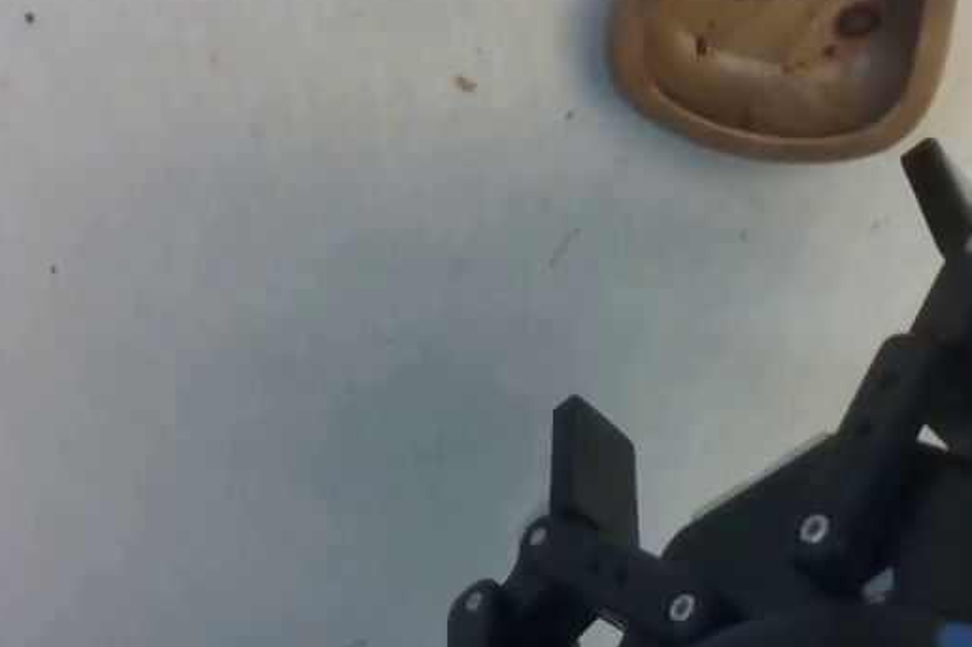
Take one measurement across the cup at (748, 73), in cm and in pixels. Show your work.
Physical size ≈ 7.5 cm
Edge pixels: (612, 73), (940, 73)
Size in pixels = 940 - 612 = 328 px
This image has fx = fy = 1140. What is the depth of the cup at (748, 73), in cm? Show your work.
Depth = focal length · physical size / size in pixels = 1140 · 7.5 / 328 = 26.1 cm
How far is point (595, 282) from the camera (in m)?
0.313
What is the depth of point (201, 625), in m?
0.397
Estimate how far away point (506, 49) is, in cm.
27.6
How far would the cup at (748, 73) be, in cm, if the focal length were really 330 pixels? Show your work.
Depth = focal length · physical size / size in pixels = 330 · 7.5 / 328 = 7.5 cm
